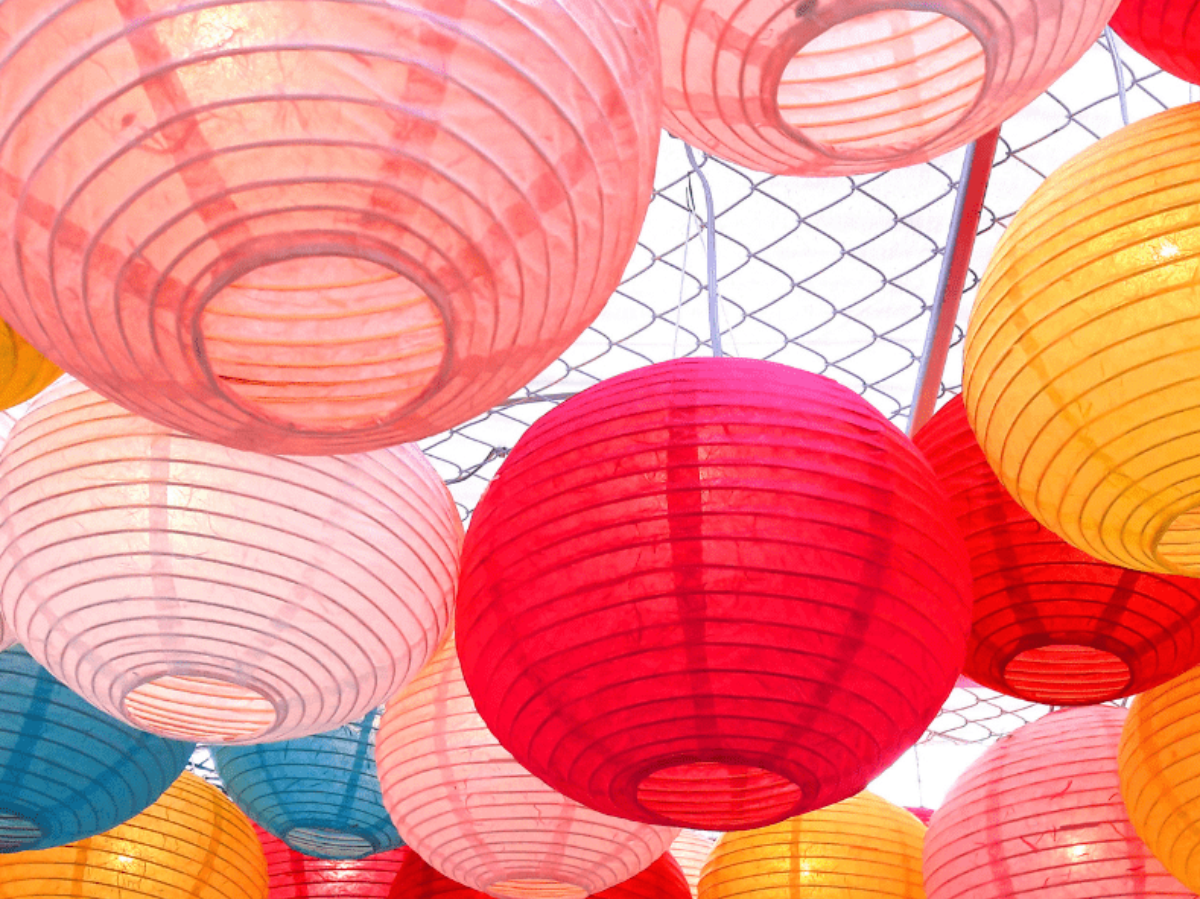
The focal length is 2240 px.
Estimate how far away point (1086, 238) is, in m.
2.107
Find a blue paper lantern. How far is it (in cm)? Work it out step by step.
Pixel: (314, 791)
Edge pixels: (213, 758), (400, 837)
Size in pixels = √((400 - 213)² + (837 - 758)²) = 203 px
True size ≈ 26.5 cm
Depth = focal length × true size / size in pixels = 2240 × 26.5 / 203 = 292.4 cm
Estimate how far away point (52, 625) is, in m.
2.274
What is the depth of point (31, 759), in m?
2.708
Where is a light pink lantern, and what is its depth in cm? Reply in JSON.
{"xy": [1076, 893], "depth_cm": 260.6}
